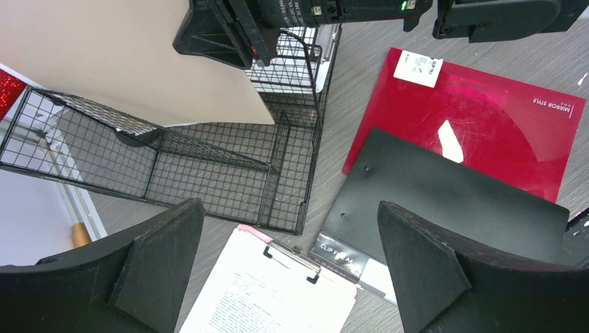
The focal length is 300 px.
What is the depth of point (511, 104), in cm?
49.0
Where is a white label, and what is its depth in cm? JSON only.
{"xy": [418, 69], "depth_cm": 52.5}
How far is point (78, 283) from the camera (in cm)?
6.3
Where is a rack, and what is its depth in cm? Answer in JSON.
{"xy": [239, 166], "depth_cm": 53.6}
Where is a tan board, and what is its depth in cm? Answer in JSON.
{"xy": [91, 48], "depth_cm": 27.3}
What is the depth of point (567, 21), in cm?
17.0
